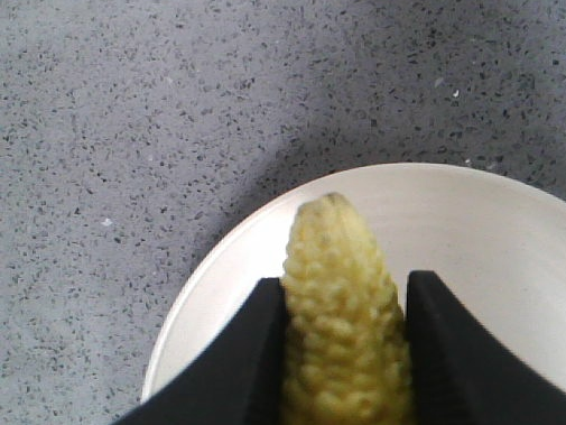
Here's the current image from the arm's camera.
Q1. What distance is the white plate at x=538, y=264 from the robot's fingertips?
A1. 8.2 cm

